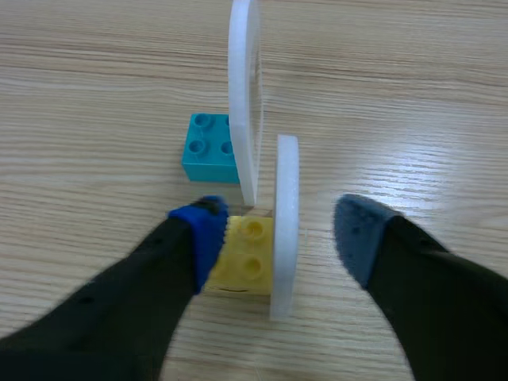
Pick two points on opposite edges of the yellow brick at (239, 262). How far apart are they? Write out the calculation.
True span ~ 3.2 cm
Opposite edges: (238, 292), (243, 216)
Span in pixels = sqrt((243 - 238)**2 + (292 - 216)**2) = 76 px
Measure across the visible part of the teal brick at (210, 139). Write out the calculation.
True span ~ 3.5 cm
Opposite edges: (209, 182), (212, 114)
Span in pixels = sqrt((212 - 209)**2 + (182 - 114)**2) = 68 px
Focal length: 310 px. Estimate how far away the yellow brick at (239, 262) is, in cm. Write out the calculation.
Depth = focal length * true span / span in pixels = 310 * 3.2 / 76 = 13.1 cm
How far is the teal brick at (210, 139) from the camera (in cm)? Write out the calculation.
Depth = focal length * true span / span in pixels = 310 * 3.5 / 68 = 16.0 cm
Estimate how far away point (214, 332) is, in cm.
14.2
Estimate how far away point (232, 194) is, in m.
0.171
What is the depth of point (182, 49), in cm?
21.9
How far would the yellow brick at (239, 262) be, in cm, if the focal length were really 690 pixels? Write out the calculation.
Depth = focal length * true span / span in pixels = 690 * 3.2 / 76 = 29.1 cm
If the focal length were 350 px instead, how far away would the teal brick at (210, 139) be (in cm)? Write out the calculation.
Depth = focal length * true span / span in pixels = 350 * 3.5 / 68 = 18.0 cm
